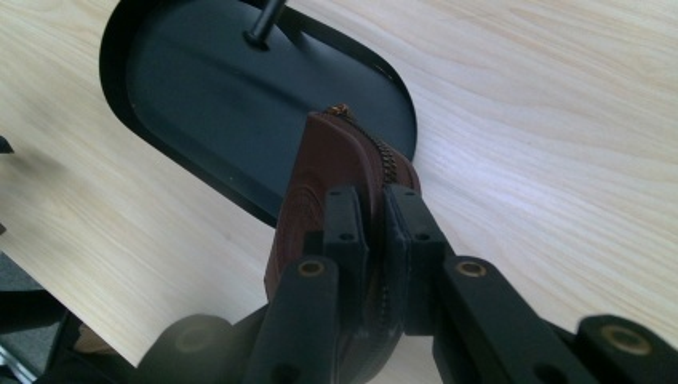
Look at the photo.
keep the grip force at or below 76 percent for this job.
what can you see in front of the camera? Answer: a zipped pouch, a tray and the gripper's jaws
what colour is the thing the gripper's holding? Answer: it's dark brown.
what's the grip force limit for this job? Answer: the grip force limit is 76 percent.
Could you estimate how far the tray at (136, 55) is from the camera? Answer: 33.0cm
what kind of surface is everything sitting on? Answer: a light wood-grain table
